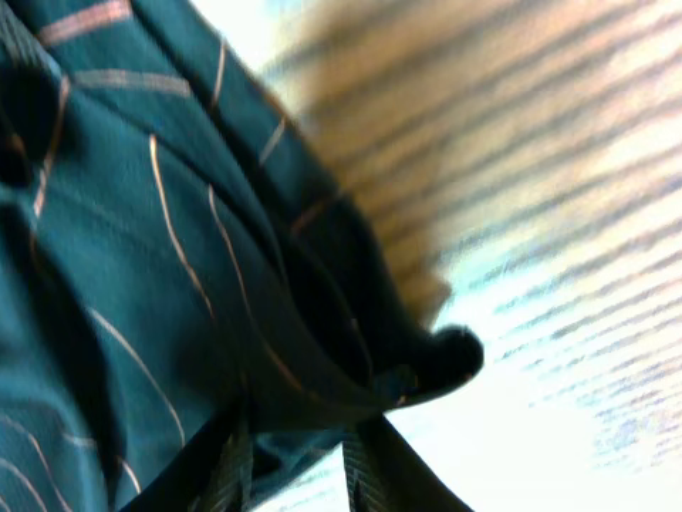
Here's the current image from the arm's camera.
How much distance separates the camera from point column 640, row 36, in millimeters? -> 71
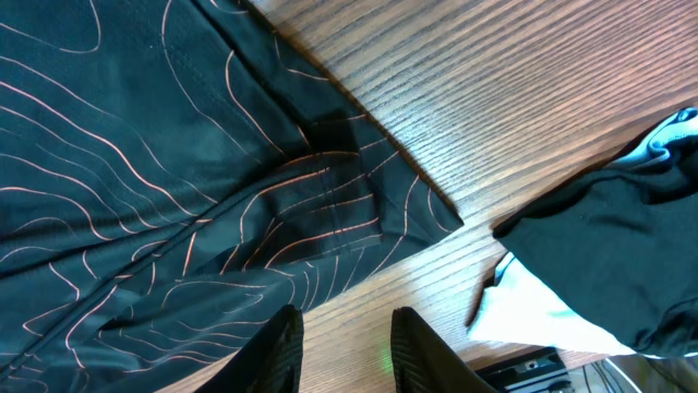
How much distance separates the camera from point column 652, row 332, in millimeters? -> 251
